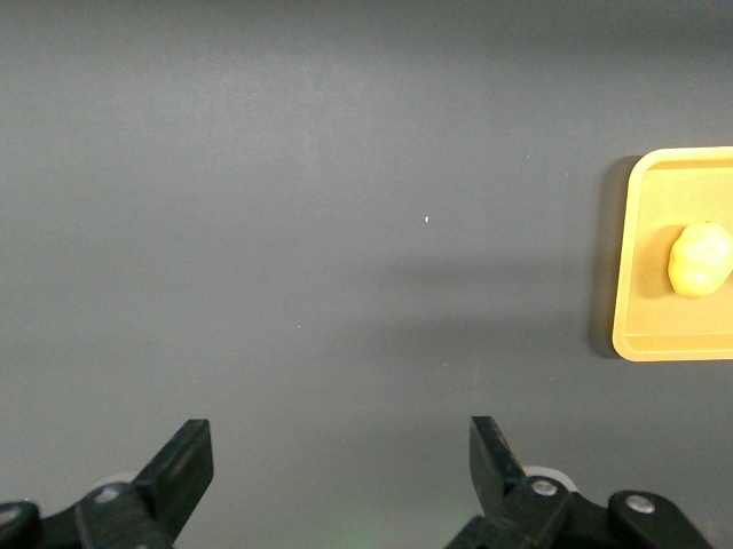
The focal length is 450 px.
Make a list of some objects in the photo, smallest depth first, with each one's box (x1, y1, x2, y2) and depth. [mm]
1. yellow lemon: [668, 222, 733, 299]; 505 mm
2. yellow plastic tray: [613, 146, 733, 361]; 538 mm

